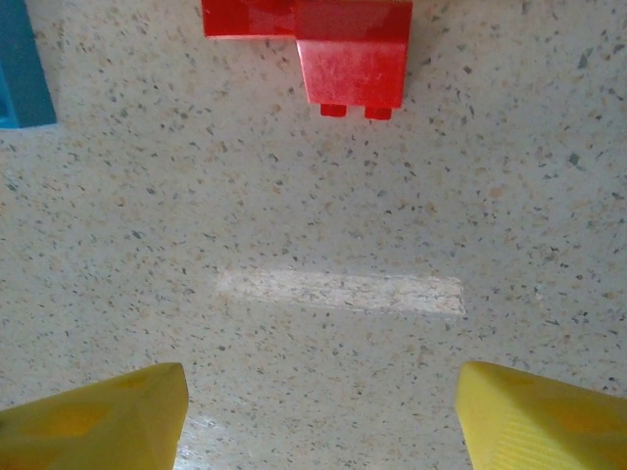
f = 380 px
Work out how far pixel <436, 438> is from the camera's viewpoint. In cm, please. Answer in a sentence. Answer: The depth is 19.9 cm.
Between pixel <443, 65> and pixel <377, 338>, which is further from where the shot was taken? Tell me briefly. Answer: Pixel <377, 338>, by depth.
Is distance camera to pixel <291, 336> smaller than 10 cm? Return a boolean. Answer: false
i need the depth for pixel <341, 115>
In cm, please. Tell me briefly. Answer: Roughly 13.6 cm.
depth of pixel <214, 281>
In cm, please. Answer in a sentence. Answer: I'd estimate 19.0 cm.
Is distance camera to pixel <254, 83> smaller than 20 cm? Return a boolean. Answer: true
